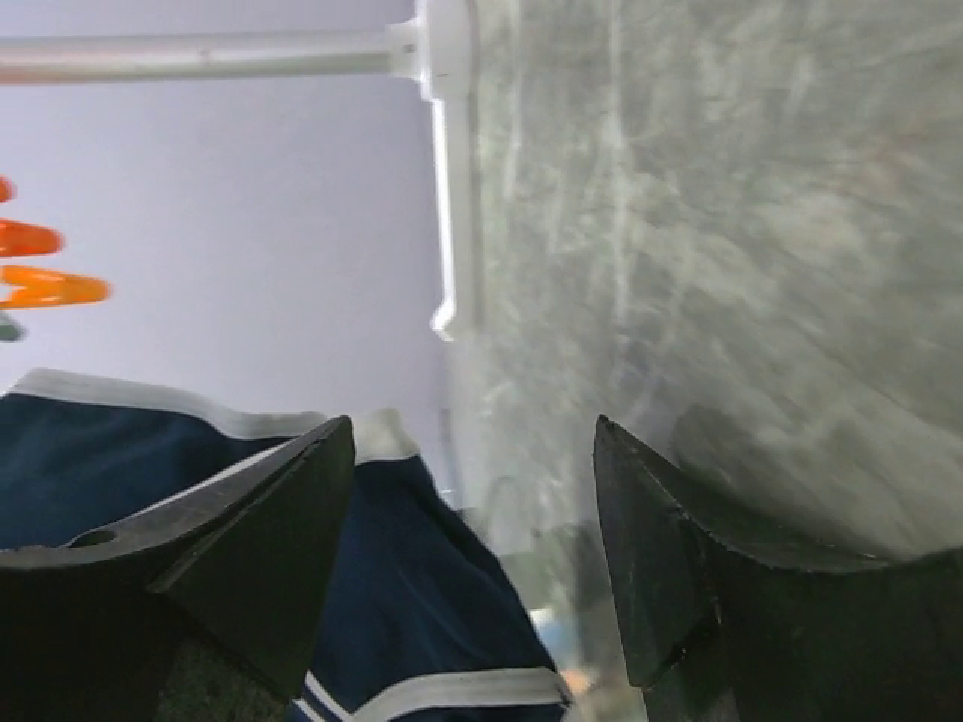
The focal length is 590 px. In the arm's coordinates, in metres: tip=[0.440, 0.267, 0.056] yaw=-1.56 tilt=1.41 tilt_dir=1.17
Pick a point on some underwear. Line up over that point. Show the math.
Underwear: pixel (423, 600)
Going straight down, the gripper lands at: (635, 415)
Error right in the picture ≈ 0.003 m
Error up in the picture ≈ -0.054 m
Picture right, in the arm's axes = (cos(yaw), sin(yaw)) = (cos(-1.56), sin(-1.56)) = (0.011, -1.000)
Picture up, in the arm's axes = (-sin(yaw), cos(yaw)) = (1.000, 0.011)
Move = error right × picture right + error up × picture up = 0.003 × (0.011, -1.000) + (-0.054) × (1.000, 0.011) = (-0.054, -0.004) m
Goal = tip + move = (0.440, 0.267) + (-0.054, -0.004) = (0.386, 0.263) m
Length of the move = √((-0.054)² + (-0.004)²) = 0.054 m
Already lined up (within 0.02 m)? 0.054 ≥ 0.02, so no
